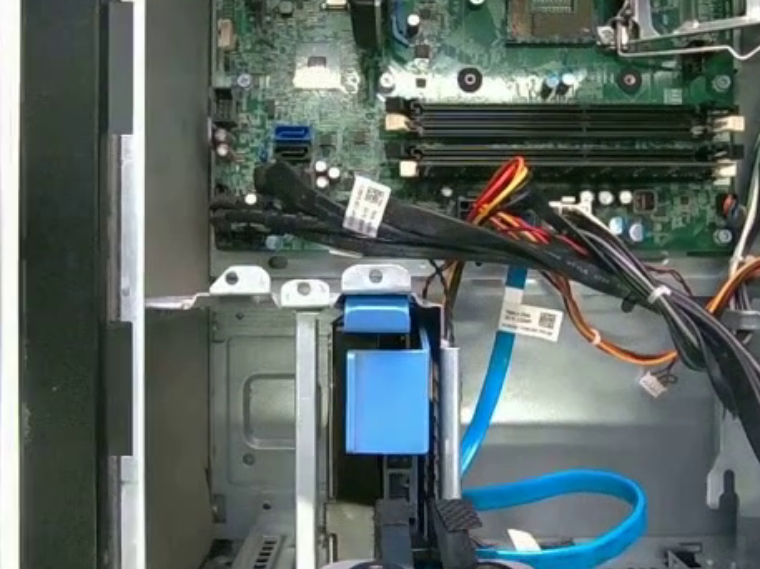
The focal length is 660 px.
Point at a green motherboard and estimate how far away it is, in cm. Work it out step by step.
Location: (488, 62)
Edge pixels: (213, 47), (731, 63)
Size in pixels = √((731 − 213)² + (63 − 47)²) = 518 px
Physical size ≈ 24.2 cm
Depth = focal length × physical size ÷ size in pixels = 660 × 24.2 ÷ 518 = 30.8 cm
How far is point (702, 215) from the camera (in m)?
0.307
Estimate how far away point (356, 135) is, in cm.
30.5
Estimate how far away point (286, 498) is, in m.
0.320
